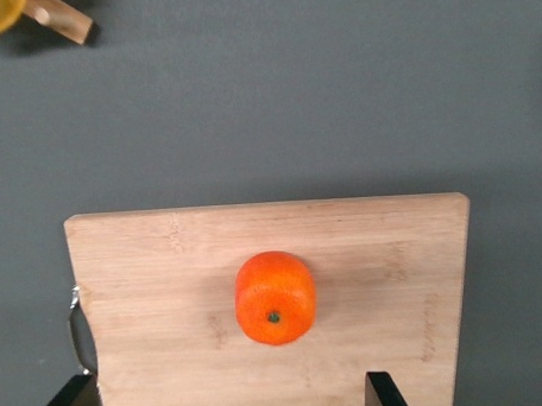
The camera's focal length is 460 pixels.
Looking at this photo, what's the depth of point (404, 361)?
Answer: About 0.410 meters from the camera.
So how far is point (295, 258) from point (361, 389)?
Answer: Around 0.147 meters.
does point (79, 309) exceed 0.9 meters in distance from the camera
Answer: no
